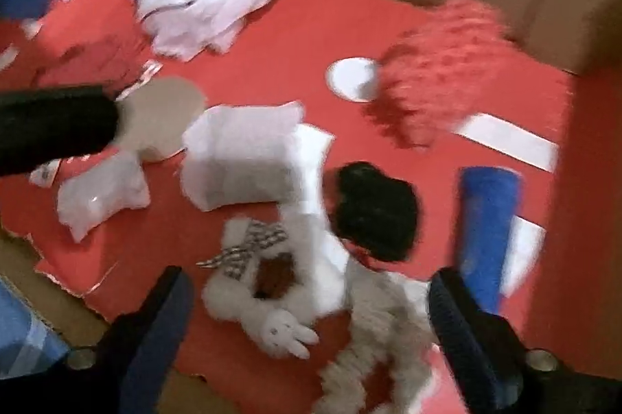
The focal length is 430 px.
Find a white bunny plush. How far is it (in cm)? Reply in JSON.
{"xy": [278, 326], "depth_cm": 15.4}
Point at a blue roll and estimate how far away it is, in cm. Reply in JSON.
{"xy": [488, 190], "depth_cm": 18.7}
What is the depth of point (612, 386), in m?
0.064
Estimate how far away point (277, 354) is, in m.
0.159
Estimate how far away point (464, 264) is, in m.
0.172
